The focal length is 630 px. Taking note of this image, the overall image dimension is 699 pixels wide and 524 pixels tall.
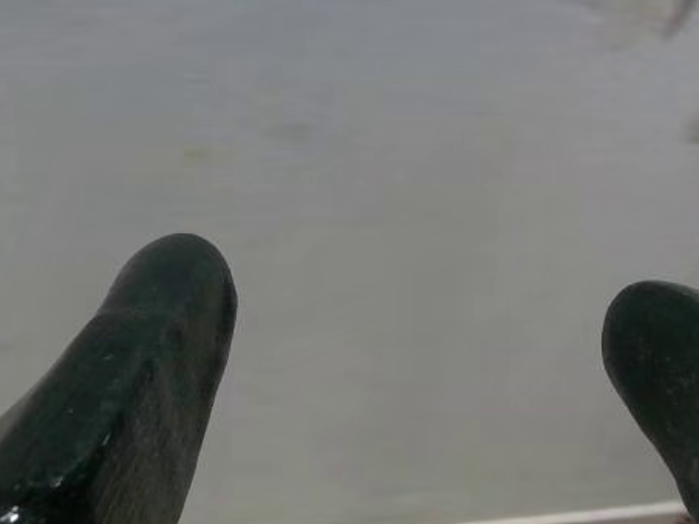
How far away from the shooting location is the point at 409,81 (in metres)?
0.47

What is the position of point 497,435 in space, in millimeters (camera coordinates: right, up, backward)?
(187, -220, -790)

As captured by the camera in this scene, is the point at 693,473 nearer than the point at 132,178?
Yes

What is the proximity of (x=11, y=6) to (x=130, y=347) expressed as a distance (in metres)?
0.40

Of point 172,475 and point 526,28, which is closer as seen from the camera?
point 172,475

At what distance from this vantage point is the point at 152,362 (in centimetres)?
6.9

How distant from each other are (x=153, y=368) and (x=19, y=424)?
13 mm

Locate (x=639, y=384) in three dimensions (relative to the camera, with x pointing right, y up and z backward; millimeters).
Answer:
(44, -18, -92)

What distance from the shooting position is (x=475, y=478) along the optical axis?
2.755 feet

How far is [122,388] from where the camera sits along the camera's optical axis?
0.211 feet

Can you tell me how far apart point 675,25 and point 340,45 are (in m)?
0.27

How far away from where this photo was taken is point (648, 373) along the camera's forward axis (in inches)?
3.52

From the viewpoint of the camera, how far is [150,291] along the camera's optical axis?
0.08 m

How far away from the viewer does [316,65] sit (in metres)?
0.45

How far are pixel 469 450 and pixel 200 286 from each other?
767 mm

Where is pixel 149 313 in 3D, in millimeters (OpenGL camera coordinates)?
(-24, -6, -77)

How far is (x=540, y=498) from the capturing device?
0.91m

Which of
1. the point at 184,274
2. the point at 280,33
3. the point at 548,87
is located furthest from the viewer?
the point at 548,87

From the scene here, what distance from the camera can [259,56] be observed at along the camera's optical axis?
17.18 inches

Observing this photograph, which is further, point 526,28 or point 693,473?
point 526,28

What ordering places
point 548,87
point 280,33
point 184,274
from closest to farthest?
point 184,274 → point 280,33 → point 548,87

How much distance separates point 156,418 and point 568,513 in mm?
1026

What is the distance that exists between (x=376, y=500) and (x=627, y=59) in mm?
612
